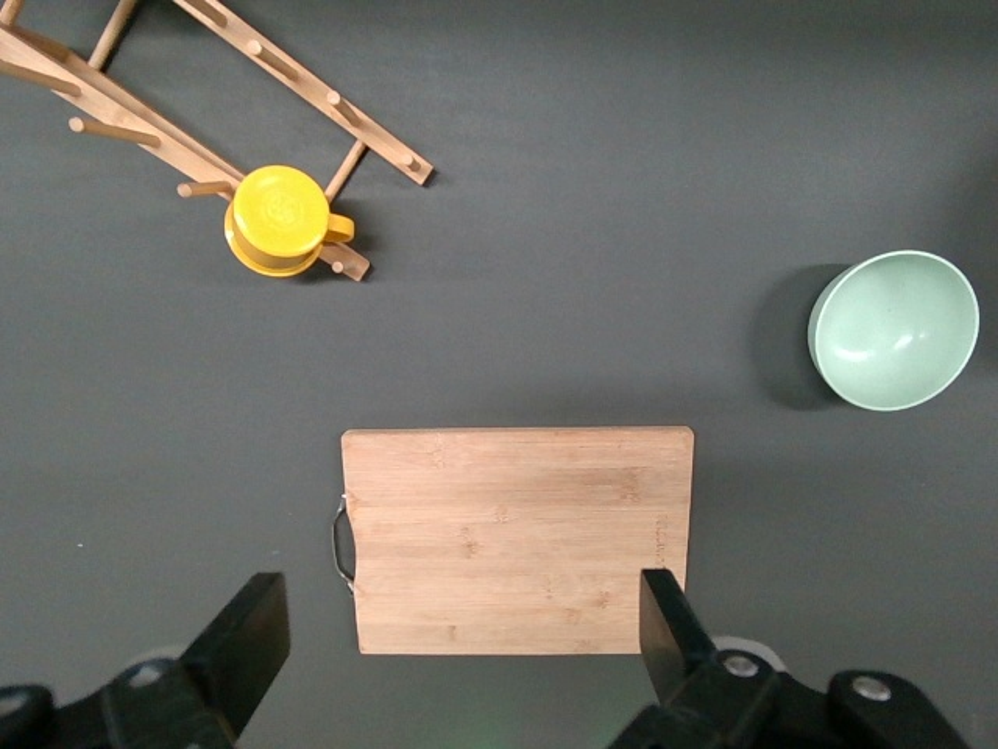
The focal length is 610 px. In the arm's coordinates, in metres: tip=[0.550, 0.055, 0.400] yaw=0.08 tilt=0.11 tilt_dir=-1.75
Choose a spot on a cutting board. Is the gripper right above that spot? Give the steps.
Cutting board: at (504, 542)
Going straight down, the gripper lands at: (505, 362)
Gap right in the picture ≈ -0.004 m
Gap up in the picture ≈ -0.176 m
Picture right, in the arm's axes = (cos(yaw), sin(yaw)) = (cos(0.08), sin(0.08)) = (0.997, 0.080)
Picture up, in the arm's axes = (-sin(yaw), cos(yaw)) = (-0.080, 0.997)
Move = gap right · picture right + gap up · picture up = -0.004 · (0.997, 0.080) + (-0.176) · (-0.080, 0.997) = (0.010, -0.176) m
Goal = tip + move = (0.550, 0.055) + (0.010, -0.176) = (0.560, -0.121) m
Distance to move = √(0.010² + (-0.176)²) = 0.176 m
Lined up (within 0.02 m)? 0.176 ≥ 0.02, so no
